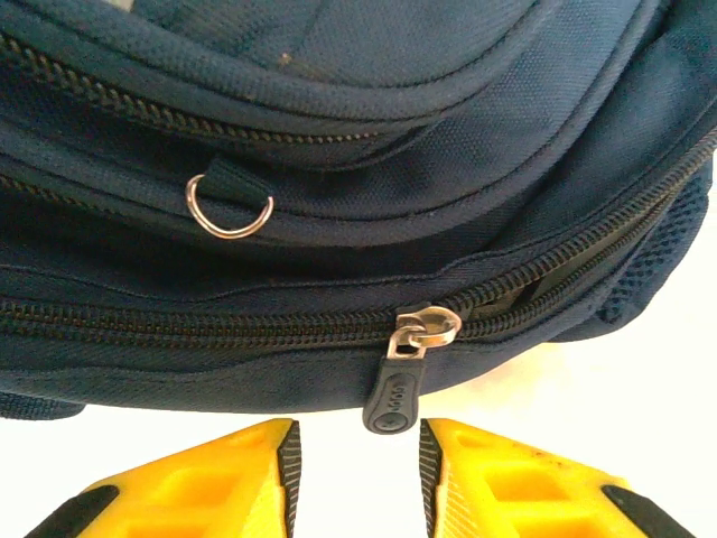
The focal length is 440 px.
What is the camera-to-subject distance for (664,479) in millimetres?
215

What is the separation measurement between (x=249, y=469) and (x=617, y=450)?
8.05 inches

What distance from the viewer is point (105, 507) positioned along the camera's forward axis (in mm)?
59

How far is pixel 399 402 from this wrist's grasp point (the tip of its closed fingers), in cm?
2.9

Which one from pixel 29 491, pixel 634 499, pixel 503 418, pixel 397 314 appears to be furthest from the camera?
pixel 503 418

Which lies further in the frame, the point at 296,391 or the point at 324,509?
the point at 324,509

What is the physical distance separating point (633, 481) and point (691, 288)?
0.348 feet

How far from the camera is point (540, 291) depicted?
12.4cm

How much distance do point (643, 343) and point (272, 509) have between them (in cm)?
21.7

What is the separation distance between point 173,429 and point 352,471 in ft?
0.221

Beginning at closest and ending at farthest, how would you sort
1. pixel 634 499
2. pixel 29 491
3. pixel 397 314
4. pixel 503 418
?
pixel 634 499 < pixel 397 314 < pixel 29 491 < pixel 503 418

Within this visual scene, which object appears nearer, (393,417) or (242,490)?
(242,490)

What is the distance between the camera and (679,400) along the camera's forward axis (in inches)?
8.79

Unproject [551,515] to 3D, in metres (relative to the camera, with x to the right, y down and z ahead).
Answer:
(0.025, 0.032, 0.057)

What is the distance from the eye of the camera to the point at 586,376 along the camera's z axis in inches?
8.14

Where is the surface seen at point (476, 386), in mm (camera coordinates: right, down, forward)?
(50, 48, 188)

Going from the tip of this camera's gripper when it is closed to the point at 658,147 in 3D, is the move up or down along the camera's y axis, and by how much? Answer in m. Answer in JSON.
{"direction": "up", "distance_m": 0.071}

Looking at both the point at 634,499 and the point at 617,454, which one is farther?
the point at 617,454

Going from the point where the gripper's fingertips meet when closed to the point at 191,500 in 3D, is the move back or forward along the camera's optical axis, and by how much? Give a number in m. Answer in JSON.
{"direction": "back", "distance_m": 0.023}

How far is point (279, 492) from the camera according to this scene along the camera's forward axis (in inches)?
2.94

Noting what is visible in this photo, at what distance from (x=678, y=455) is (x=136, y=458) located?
9.77 inches

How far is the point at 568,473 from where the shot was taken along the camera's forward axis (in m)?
0.067

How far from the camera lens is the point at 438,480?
2.99 inches

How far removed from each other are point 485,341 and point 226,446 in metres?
0.076

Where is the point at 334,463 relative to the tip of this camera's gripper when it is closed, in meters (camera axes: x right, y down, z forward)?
(-0.010, 0.036, 0.072)

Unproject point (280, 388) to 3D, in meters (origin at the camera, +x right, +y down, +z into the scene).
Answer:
(-0.019, 0.028, 0.109)

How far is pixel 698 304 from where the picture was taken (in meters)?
0.234
